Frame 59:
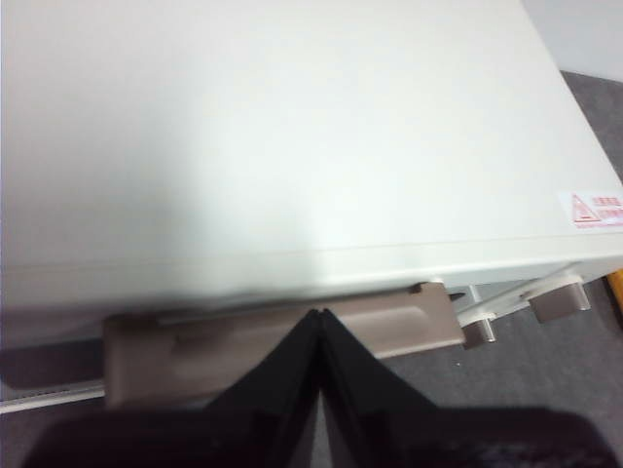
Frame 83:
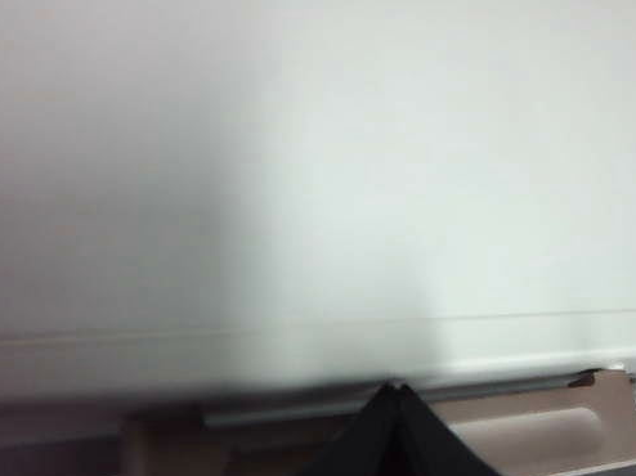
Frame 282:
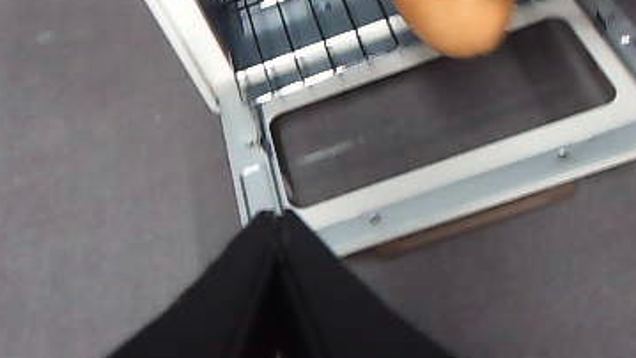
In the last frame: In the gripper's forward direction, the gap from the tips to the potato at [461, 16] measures three hundred fifty-five millimetres.
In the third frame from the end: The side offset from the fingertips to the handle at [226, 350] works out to thirty-two millimetres to the left.
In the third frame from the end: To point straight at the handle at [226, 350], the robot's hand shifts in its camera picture down.
